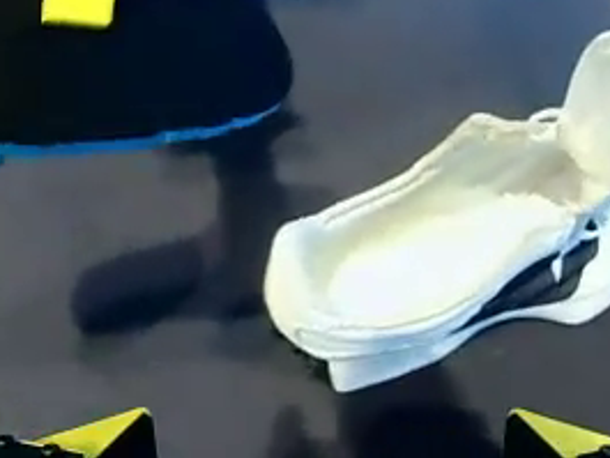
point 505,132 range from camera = 21 cm
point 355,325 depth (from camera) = 21 cm
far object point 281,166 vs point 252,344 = point 281,166
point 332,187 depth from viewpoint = 35 cm
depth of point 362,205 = 24 cm
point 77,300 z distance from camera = 35 cm
